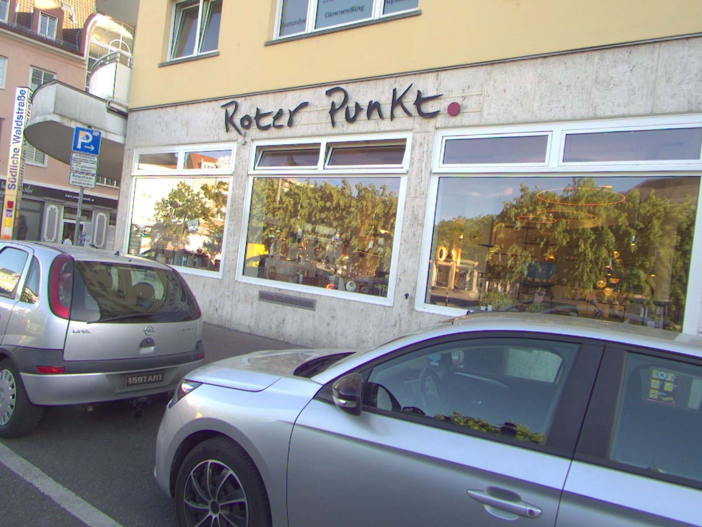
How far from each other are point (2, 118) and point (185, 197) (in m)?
18.3

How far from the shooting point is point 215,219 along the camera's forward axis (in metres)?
15.7

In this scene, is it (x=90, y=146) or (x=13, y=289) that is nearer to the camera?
(x=13, y=289)

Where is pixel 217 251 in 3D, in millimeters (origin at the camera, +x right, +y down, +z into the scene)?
(-2724, -229, 8786)

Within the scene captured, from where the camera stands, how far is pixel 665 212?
30.1 ft

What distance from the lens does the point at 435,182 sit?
6467mm

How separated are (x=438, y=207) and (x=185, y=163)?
5641 mm

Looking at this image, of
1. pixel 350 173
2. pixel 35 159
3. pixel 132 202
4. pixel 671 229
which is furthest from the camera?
pixel 35 159

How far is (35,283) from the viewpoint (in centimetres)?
325

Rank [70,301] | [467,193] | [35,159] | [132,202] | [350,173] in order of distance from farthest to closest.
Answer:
[35,159], [467,193], [132,202], [350,173], [70,301]

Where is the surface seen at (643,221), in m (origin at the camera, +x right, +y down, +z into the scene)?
(7.64, -1.05, 11.59)

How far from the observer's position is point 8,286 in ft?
11.7

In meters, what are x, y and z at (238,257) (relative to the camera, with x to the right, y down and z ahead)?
(-2.15, -0.11, 8.19)

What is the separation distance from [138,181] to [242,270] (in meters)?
4.02

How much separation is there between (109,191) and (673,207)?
87.5ft

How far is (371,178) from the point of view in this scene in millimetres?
7084

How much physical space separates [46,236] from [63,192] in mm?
2514

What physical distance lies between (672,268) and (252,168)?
7.62 m

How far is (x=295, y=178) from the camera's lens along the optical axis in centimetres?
766

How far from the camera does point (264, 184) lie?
8.55m

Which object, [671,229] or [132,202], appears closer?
[671,229]

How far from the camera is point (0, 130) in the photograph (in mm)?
22003

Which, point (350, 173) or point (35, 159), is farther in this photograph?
point (35, 159)
